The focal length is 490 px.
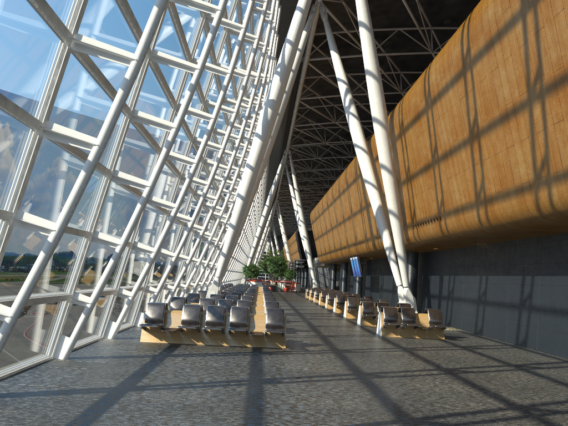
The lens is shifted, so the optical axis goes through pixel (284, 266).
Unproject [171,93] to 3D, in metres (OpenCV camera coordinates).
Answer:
(-2.42, -3.70, 10.49)

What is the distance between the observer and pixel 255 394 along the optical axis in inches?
261

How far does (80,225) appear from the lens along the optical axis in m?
8.03

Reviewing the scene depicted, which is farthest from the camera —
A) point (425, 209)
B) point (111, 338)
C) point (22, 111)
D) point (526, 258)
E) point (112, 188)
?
point (425, 209)

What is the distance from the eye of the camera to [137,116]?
8.52 meters

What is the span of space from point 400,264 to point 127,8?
1413 cm

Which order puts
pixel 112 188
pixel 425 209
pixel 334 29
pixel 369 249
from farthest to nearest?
pixel 334 29, pixel 369 249, pixel 425 209, pixel 112 188

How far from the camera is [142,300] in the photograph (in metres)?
13.9

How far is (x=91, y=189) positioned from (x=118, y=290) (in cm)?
366

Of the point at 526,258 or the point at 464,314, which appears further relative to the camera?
the point at 464,314

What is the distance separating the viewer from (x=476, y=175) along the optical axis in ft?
40.6

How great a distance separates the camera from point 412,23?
30047 millimetres

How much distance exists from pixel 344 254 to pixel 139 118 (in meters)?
25.8

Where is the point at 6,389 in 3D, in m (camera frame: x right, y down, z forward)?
(-3.53, 1.57, 6.23)

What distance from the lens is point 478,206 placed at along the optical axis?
12.6 metres

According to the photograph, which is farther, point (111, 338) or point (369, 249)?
point (369, 249)

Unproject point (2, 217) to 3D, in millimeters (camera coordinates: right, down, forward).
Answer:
(-3198, -556, 5555)

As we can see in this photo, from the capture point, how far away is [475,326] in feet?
54.8

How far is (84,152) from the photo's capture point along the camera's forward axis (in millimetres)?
7136

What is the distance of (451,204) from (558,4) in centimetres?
655

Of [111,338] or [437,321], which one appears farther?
[437,321]

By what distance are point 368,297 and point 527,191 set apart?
1376cm

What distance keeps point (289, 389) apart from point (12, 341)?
3994 millimetres
